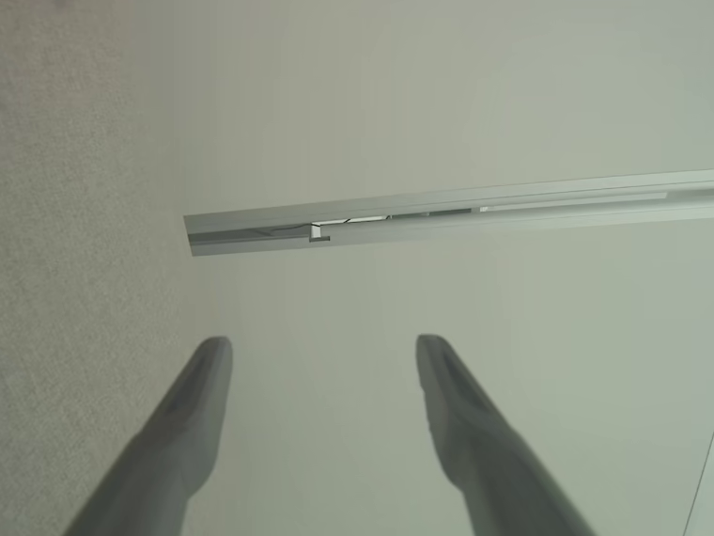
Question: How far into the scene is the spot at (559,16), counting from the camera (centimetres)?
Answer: Roughly 69.0 centimetres.

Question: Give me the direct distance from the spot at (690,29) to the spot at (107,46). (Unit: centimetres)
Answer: Close to 78.1 centimetres.

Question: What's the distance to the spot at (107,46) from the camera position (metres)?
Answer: Maybe 0.304 metres.

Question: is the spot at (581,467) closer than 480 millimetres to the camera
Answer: No

